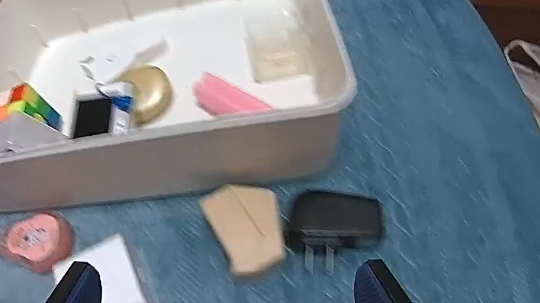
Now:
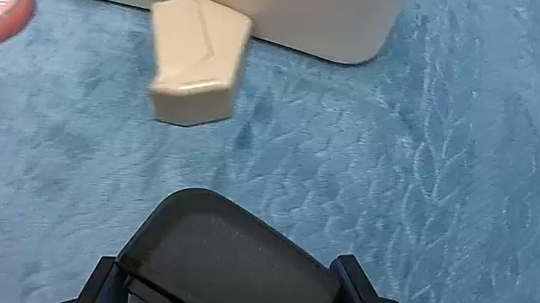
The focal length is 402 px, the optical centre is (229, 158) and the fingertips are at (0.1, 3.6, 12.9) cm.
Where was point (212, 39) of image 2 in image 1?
[257, 222]
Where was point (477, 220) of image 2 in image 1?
[445, 227]
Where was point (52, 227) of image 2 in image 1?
out of view
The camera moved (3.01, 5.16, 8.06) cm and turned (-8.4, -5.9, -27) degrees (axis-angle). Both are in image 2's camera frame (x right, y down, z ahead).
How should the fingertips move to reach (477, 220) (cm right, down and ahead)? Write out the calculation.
Match in image 1: (445, 227)
Lens distortion: too large to triangulate
Depth by eye ≈ 14.6 cm
Right of the camera ≈ 10.6 cm
Down from the camera ≈ 2.6 cm
From the fingertips = (right, down, depth) − fingertips = (10.6, 2.6, 14.6) − (0.1, 3.6, 12.9) = (10.5, -1.0, 1.7) cm
Would closing now pinch that exact spot? no
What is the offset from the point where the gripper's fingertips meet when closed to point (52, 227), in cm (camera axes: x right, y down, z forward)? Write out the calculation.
Match in image 1: out of view, so can't triangulate
Depth by eye ≈ 15.2 cm
Right of the camera ≈ -7.3 cm
Down from the camera ≈ 2.8 cm
From the fingertips = (right, down, depth) − fingertips = (-7.3, 2.8, 15.2) − (0.1, 3.6, 12.9) = (-7.4, -0.8, 2.3) cm
Would closing now pinch that exact spot? no
